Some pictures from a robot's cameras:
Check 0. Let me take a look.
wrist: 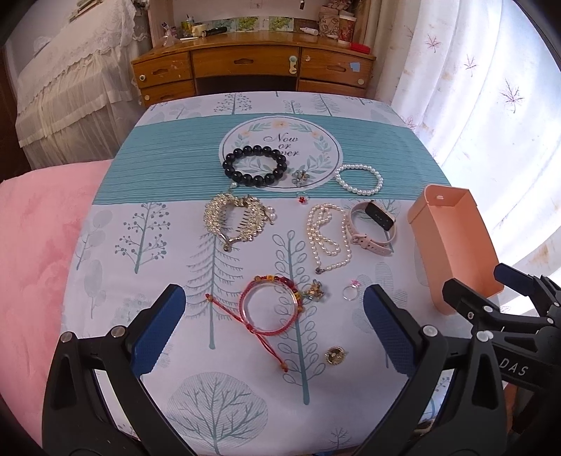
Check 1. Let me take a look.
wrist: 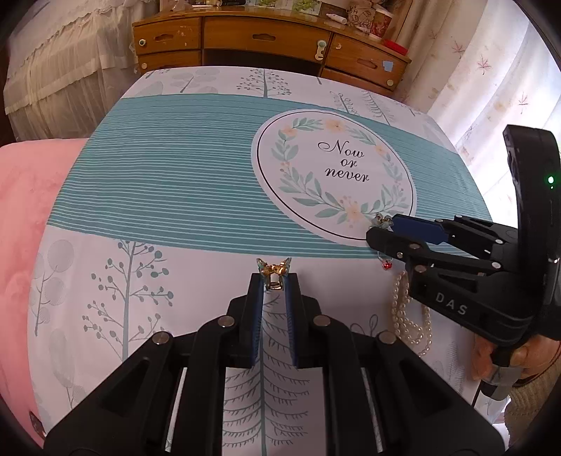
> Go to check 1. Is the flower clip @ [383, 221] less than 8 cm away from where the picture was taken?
Nope.
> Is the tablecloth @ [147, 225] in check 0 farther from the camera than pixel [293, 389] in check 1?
Yep.
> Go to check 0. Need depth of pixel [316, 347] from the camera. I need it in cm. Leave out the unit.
18.0
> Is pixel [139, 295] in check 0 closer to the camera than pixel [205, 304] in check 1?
Nope.
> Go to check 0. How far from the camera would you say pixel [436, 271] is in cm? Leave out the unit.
20.1
